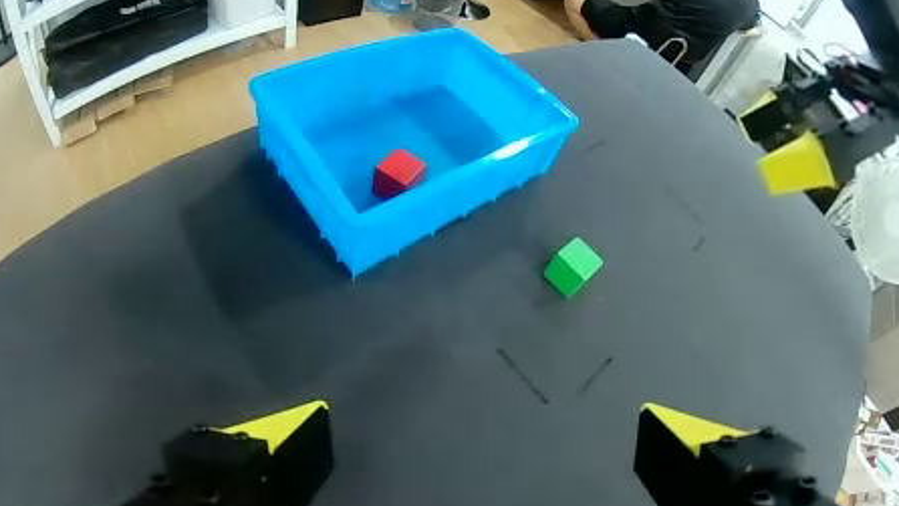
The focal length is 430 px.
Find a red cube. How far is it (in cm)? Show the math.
Position in the image: (398, 170)
Edges: (376, 195), (414, 156)
Apparent size = √((414 - 376)² + (195 - 156)²) = 54 px
Actual size ≈ 4.2 cm
Depth = focal length · actual size / apparent size = 430 · 4.2 / 54 = 33.4 cm
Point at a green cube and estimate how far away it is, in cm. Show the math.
Position in the image: (573, 265)
Edges: (553, 285), (590, 248)
Apparent size = √((590 - 553)² + (285 - 248)²) = 52 px
Actual size ≈ 4.1 cm
Depth = focal length · actual size / apparent size = 430 · 4.1 / 52 = 33.9 cm
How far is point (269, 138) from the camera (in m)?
0.293
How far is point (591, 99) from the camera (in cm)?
52.3
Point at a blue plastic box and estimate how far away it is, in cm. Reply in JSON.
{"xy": [438, 95], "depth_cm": 42.4}
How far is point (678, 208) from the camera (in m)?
0.447
